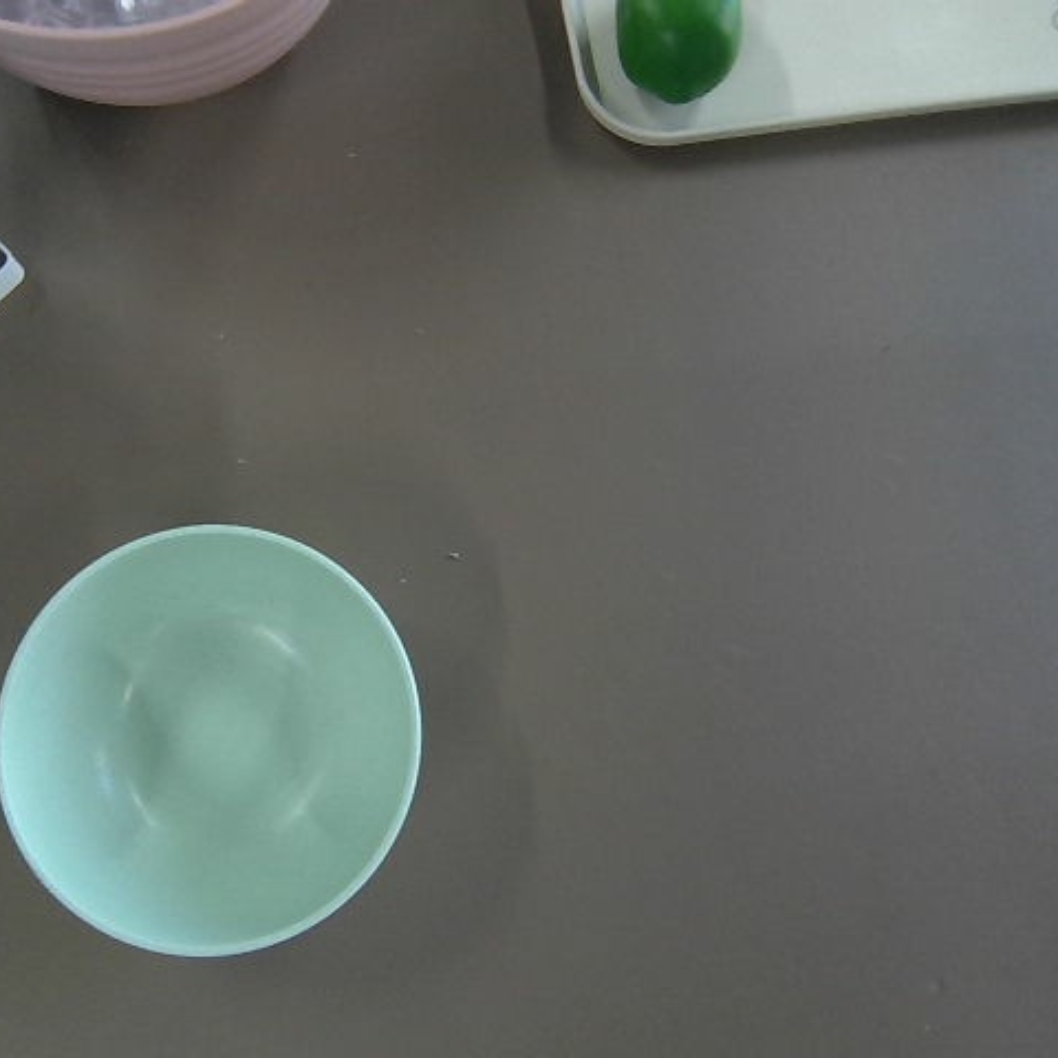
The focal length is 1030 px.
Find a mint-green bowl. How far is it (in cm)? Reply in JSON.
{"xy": [206, 737], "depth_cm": 37.8}
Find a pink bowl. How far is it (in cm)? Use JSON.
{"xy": [124, 34], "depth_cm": 33.0}
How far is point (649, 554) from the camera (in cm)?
39.9
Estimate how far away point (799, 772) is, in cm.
38.3
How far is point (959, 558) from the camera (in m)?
0.402
